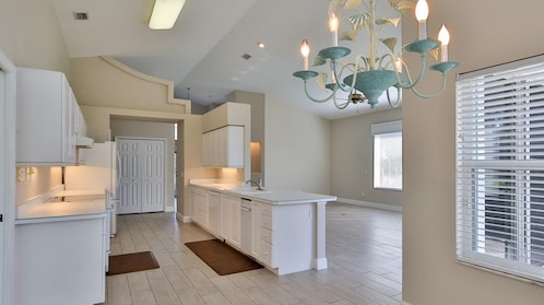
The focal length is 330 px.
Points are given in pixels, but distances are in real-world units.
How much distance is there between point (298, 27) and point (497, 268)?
4867 millimetres

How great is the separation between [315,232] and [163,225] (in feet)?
13.4

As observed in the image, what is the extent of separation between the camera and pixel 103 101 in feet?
21.5

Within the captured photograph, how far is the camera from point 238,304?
3.00m

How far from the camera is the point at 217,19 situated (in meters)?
5.11

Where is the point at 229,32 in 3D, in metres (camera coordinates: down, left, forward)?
(-2.29, 0.79, 6.36)

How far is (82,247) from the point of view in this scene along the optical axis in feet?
9.31

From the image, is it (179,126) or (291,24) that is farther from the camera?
(179,126)

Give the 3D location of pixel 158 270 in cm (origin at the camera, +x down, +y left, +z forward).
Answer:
(145, 137, 401)

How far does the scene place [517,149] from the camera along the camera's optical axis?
195cm

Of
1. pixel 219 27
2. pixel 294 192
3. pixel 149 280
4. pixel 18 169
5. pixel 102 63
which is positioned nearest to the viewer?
pixel 18 169

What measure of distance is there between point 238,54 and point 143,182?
422cm

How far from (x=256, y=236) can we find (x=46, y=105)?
2.53 metres

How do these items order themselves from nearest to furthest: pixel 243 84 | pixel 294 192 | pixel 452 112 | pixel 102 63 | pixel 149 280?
1. pixel 452 112
2. pixel 149 280
3. pixel 294 192
4. pixel 102 63
5. pixel 243 84

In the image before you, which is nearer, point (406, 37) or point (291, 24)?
point (406, 37)

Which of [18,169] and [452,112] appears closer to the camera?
[452,112]

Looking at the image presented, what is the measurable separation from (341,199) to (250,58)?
5.71 metres

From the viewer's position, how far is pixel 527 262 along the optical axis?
1.88 metres

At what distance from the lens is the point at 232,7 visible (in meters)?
4.83

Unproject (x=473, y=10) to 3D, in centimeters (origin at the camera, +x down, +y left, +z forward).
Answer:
(-97, -139, 219)

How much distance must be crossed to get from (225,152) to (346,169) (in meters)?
5.56

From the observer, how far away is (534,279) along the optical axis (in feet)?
5.89

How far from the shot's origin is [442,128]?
92.8 inches
